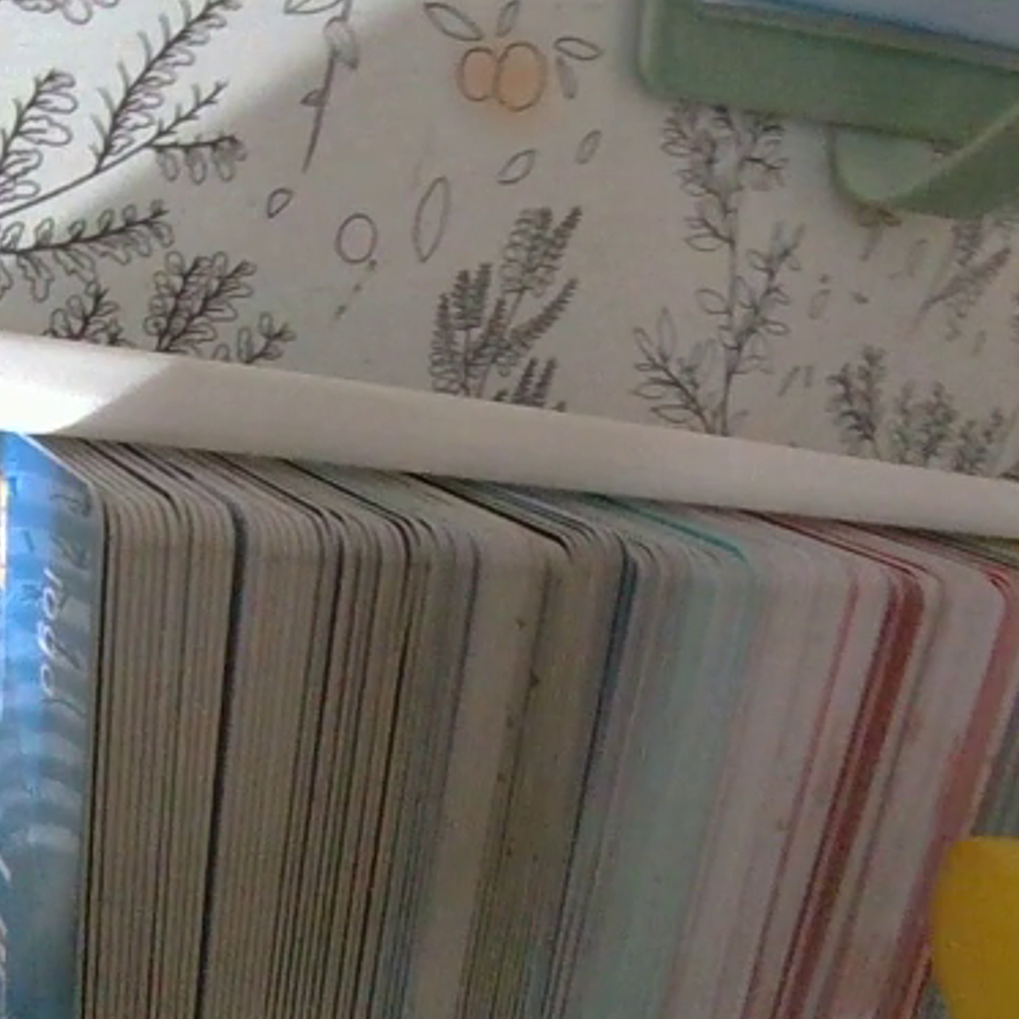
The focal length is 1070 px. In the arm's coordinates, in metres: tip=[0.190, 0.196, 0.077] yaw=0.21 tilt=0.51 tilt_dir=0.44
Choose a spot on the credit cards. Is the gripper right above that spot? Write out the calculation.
Credit cards: at (528, 793)
Spot straight below the gripper: (412, 836)
Offset right in the picture ≈ 0.013 m
Offset up in the picture ≈ 0.000 m
Picture right, in the arm's axes = (cos(yaw), sin(yaw)) = (cos(0.21), sin(0.21)) = (0.978, 0.208)
Picture up, in the arm's axes = (-sin(yaw), cos(yaw)) = (-0.208, 0.978)
Move = offset right × picture right + offset up × picture up = 0.013 × (0.978, 0.208) + 0.000 × (-0.208, 0.978) = (0.013, 0.003) m
Target = tip + move = (0.190, 0.196) + (0.013, 0.003) = (0.203, 0.199) m
Length of the move = √(0.013² + 0.003²) = 0.013 m
Lined up (within 0.02 m)? 0.013 < 0.02, so yes
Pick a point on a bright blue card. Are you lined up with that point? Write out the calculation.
Bright blue card: at (6, 741)
Spot straight below the gripper: (412, 836)
Offset right in the picture ≈ -0.032 m
Offset up in the picture ≈ 0.011 m
Picture right, in the arm's axes = (cos(yaw), sin(yaw)) = (cos(0.21), sin(0.21)) = (0.978, 0.208)
Picture up, in the arm's axes = (-sin(yaw), cos(yaw)) = (-0.208, 0.978)
Move = offset right × picture right + offset up × picture up = -0.032 × (0.978, 0.208) + 0.011 × (-0.208, 0.978) = (-0.034, 0.004) m
Target = tip + move = (0.190, 0.196) + (-0.034, 0.004) = (0.156, 0.200) m
Length of the move = √((-0.034)² + 0.004²) = 0.034 m
Lined up (within 0.02 m)? 0.034 ≥ 0.02, so no
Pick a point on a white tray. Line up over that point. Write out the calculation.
White tray: at (389, 422)
Spot straight below the gripper: (412, 836)
Offset right in the picture ≈ 0.007 m (as if seen from straight overhead; perspective puts the point's pixel left of the landing spot)
Offset up in the picture ≈ 0.036 m
Picture right, in the arm's axes = (cos(yaw), sin(yaw)) = (cos(0.21), sin(0.21)) = (0.978, 0.208)
Picture up, in the arm's axes = (-sin(yaw), cos(yaw)) = (-0.208, 0.978)
Move = offset right × picture right + offset up × picture up = 0.007 × (0.978, 0.208) + 0.036 × (-0.208, 0.978) = (-0.001, 0.037) m
Target = tip + move = (0.190, 0.196) + (-0.001, 0.037) = (0.189, 0.233) m
Length of the move = √((-0.001)² + 0.037²) = 0.037 m
Lined up before the move (within 0.02 m)? 0.037 ≥ 0.02, so no
